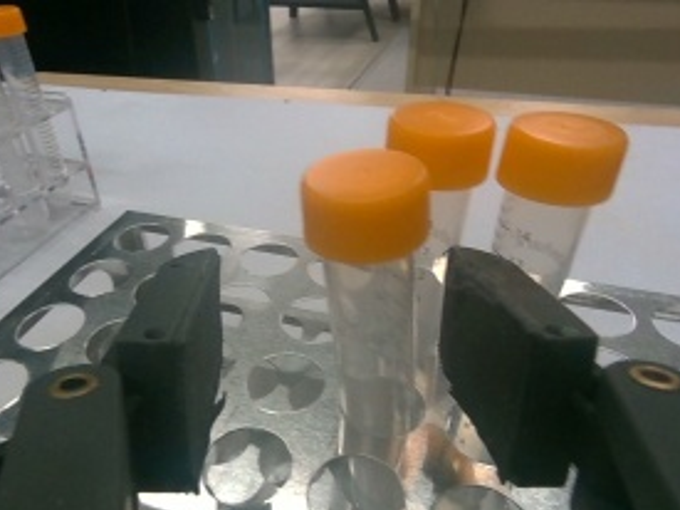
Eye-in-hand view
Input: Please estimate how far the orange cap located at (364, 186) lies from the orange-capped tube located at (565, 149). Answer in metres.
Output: 0.038 metres
